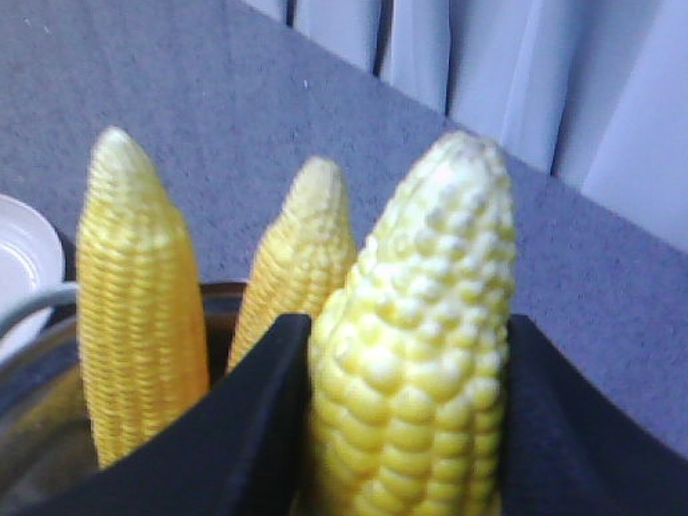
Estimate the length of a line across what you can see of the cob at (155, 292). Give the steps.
Physical size ≈ 4.3 cm
Edge pixels: (79, 300), (197, 288)
Apparent size = sqrt((197 - 79)^2 + (300 - 288)^2) = 119 px
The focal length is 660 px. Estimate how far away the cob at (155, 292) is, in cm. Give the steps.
Depth = focal length * physical size / apparent size = 660 * 4.3 / 119 = 23.8 cm
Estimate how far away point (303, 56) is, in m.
0.72
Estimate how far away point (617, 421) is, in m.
0.08
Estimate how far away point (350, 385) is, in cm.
10.9
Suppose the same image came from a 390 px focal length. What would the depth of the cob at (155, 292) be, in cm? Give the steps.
Depth = focal length * physical size / apparent size = 390 * 4.3 / 119 = 14.1 cm
